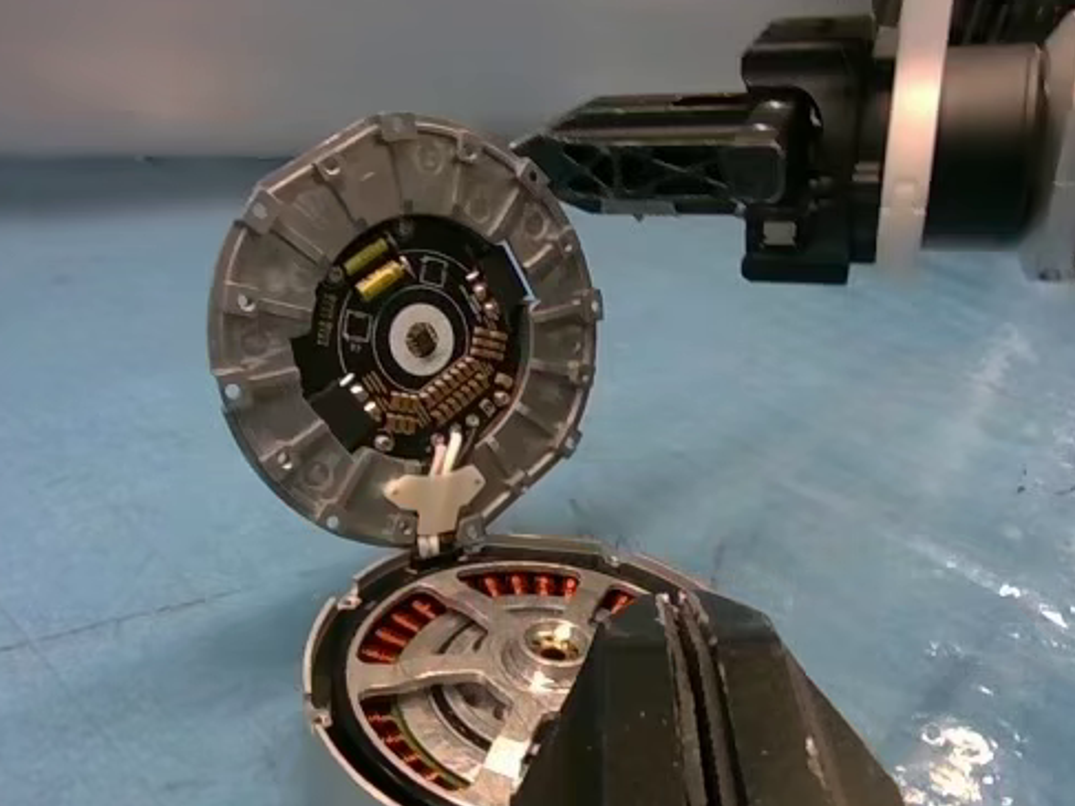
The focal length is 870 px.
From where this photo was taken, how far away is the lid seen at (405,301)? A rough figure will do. ~19 centimetres.
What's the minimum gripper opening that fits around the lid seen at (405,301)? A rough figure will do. ~8 centimetres.
